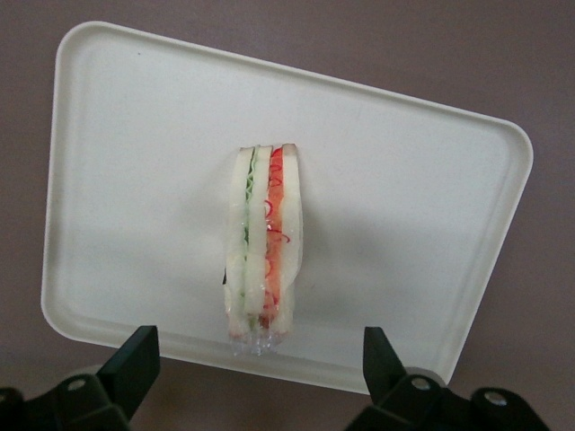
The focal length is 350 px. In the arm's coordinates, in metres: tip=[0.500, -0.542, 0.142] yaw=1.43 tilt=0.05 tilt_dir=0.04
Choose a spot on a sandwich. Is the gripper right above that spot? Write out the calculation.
Sandwich: at (264, 245)
Where the gripper would land: (269, 280)
Gap right in the picture ≈ -0.003 m
Gap up in the picture ≈ 0.022 m
Picture right, in the arm's axes = (cos(yaw), sin(yaw)) = (cos(1.43), sin(1.43)) = (0.140, 0.990)
Picture up, in the arm's axes = (-sin(yaw), cos(yaw)) = (-0.990, 0.140)
Move = gap right × picture right + gap up × picture up = -0.003 × (0.140, 0.990) + 0.022 × (-0.990, 0.140) = (-0.022, 0.000) m
New position = tip + move = (0.500, -0.542) + (-0.022, 0.000) = (0.478, -0.542) m
Length of the move = √((-0.022)² + 0.000²) = 0.022 m
Lined up (within 0.02 m)? 0.022 ≥ 0.02, so no
